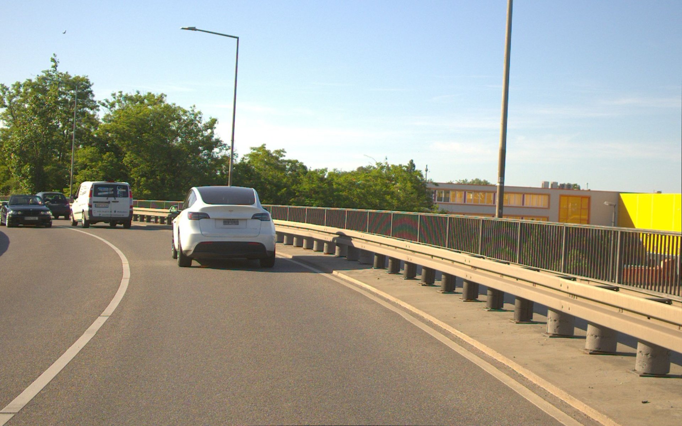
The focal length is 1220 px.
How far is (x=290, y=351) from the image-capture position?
38.6 ft

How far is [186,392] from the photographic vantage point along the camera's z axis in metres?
9.20

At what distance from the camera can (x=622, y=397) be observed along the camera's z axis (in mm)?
8832

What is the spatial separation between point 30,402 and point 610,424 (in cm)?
406

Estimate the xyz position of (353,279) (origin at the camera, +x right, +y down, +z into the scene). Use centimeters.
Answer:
(25, 120, 2078)

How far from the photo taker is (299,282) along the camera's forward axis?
20.5m

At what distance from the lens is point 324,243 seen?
3049 centimetres

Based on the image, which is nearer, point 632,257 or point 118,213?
point 632,257

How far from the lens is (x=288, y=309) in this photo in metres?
15.8

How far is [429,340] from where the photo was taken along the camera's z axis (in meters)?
12.7

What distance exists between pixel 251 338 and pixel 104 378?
288 cm

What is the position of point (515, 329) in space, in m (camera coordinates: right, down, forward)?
(1.89, 1.29, 13.00)

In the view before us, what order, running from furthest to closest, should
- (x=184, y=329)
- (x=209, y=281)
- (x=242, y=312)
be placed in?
(x=209, y=281) → (x=242, y=312) → (x=184, y=329)

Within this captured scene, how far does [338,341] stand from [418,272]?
7811 mm

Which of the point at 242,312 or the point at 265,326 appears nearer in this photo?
the point at 265,326

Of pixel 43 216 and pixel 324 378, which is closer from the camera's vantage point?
pixel 324 378

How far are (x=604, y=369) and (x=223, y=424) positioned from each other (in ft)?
12.0

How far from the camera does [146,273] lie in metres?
21.8

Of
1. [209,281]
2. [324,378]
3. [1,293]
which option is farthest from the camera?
[209,281]

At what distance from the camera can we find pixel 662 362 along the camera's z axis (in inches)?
377

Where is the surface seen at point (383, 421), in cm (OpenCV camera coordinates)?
(30, 142, 817)

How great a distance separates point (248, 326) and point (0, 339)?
9.29 ft

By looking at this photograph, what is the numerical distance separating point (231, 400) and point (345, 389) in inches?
38.5
